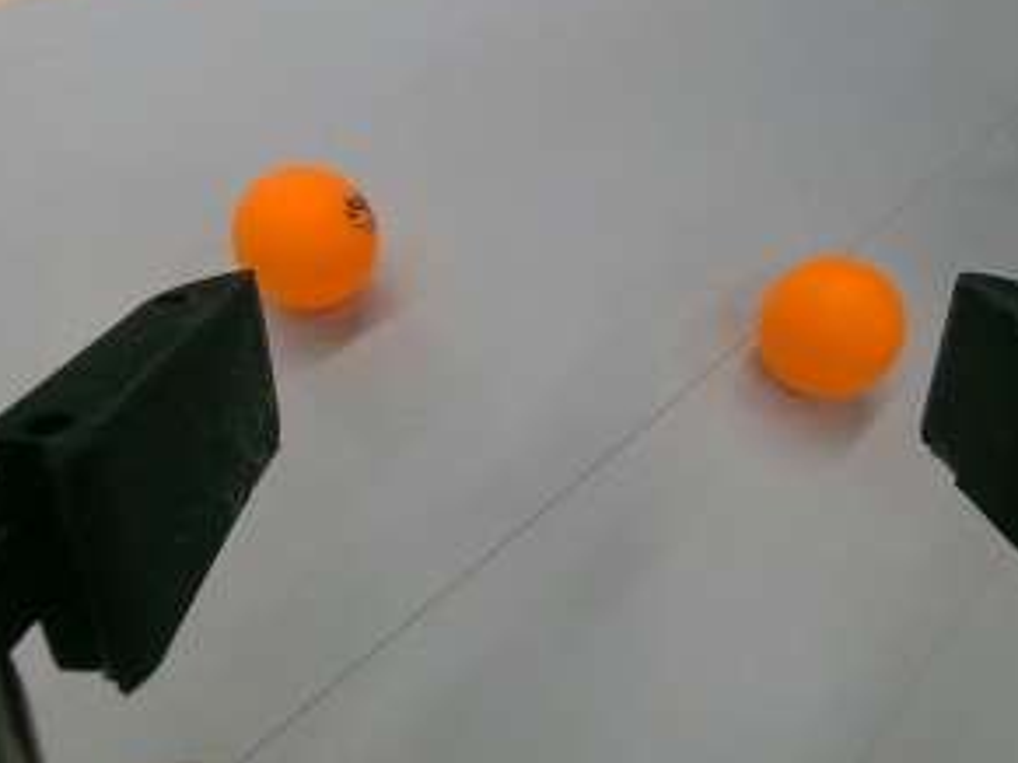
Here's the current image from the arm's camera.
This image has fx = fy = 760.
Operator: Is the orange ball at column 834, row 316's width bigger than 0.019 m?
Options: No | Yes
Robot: Yes
